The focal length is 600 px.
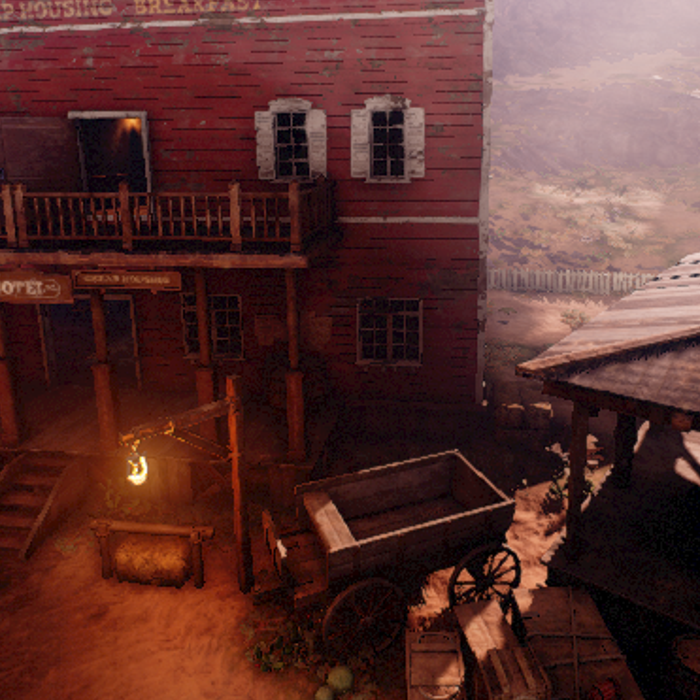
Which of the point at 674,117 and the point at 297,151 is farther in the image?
the point at 674,117

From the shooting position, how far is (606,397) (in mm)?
7068

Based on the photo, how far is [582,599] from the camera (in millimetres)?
8006

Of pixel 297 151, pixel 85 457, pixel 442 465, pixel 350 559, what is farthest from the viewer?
pixel 297 151

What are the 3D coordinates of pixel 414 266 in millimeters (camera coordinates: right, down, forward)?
(1371, -1791, 12553)

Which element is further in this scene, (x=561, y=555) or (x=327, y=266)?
(x=327, y=266)

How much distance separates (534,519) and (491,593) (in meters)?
2.09

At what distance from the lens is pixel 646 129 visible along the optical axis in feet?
139

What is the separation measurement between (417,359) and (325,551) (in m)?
5.60

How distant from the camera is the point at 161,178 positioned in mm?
12918

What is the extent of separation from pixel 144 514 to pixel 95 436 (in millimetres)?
1951

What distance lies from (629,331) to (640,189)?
110 ft

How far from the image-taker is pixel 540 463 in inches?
503

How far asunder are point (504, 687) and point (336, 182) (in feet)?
30.0

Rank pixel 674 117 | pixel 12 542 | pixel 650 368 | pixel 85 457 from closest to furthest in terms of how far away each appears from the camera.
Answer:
pixel 650 368 < pixel 12 542 < pixel 85 457 < pixel 674 117

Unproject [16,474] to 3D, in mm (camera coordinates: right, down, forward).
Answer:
(-6101, 2197, 11828)

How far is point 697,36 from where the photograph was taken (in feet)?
176

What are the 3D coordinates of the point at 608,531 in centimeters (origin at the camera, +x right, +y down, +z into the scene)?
(376, 257, 896)

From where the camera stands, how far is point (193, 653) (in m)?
8.65

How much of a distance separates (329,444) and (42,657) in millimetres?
5707

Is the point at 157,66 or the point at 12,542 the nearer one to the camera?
the point at 12,542

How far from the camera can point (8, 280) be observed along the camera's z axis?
10.6m

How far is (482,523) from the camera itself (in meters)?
8.57
